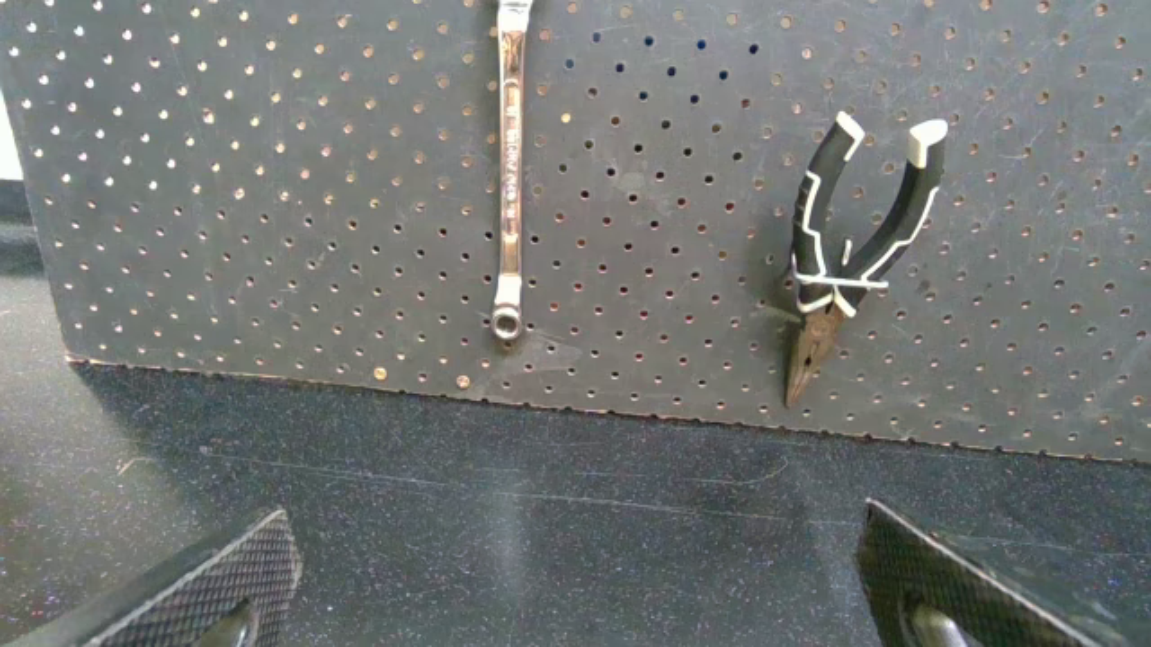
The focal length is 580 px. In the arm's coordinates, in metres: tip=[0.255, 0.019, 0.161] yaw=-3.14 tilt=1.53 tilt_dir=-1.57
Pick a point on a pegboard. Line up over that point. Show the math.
Pegboard: at (258, 135)
Where the gripper would land: below the picture
Error right in the picture ≈ -0.185 m
Error up in the picture ≈ 0.248 m
Picture right, in the arm's axes = (cos(yaw), sin(yaw)) = (cos(-3.14), sin(-3.14)) = (-1.000, -0.002)
Picture up, in the arm's axes = (-sin(yaw), cos(yaw)) = (0.002, -1.000)
Move = error right × picture right + error up × picture up = -0.185 × (-1.000, -0.002) + 0.248 × (0.002, -1.000) = (0.185, -0.248) m
New position = tip + move = (0.255, 0.019) + (0.185, -0.248) = (0.440, -0.229) m
Distance to move = √(0.185² + (-0.248)²) = 0.309 m
Lined up already (within 0.02 m)? 0.309 ≥ 0.02, so no
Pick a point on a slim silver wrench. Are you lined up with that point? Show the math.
Slim silver wrench: at (513, 63)
Where the gripper would land: below the picture
Error right in the picture ≈ -0.045 m
Error up in the picture ≈ 0.241 m
Picture right, in the arm's axes = (cos(yaw), sin(yaw)) = (cos(-3.14), sin(-3.14)) = (-1.000, -0.002)
Picture up, in the arm's axes = (-sin(yaw), cos(yaw)) = (0.002, -1.000)
Move = error right × picture right + error up × picture up = -0.045 × (-1.000, -0.002) + 0.241 × (0.002, -1.000) = (0.045, -0.241) m
New position = tip + move = (0.255, 0.019) + (0.045, -0.241) = (0.300, -0.222) m
Distance to move = √(0.045² + (-0.241)²) = 0.245 m
Lined up (within 0.02 m)? 0.245 ≥ 0.02, so no
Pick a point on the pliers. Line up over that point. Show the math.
Pliers: at (824, 288)
Where the gripper would land: below the picture
Error right in the picture ≈ 0.119 m
Error up in the picture ≈ 0.201 m
Picture right, in the arm's axes = (cos(yaw), sin(yaw)) = (cos(-3.14), sin(-3.14)) = (-1.000, -0.002)
Picture up, in the arm's axes = (-sin(yaw), cos(yaw)) = (0.002, -1.000)
Move = error right × picture right + error up × picture up = 0.119 × (-1.000, -0.002) + 0.201 × (0.002, -1.000) = (-0.119, -0.201) m
New position = tip + move = (0.255, 0.019) + (-0.119, -0.201) = (0.136, -0.182) m
Distance to move = √((-0.119)² + (-0.201)²) = 0.234 m
Lined up already (within 0.02 m)? 0.234 ≥ 0.02, so no
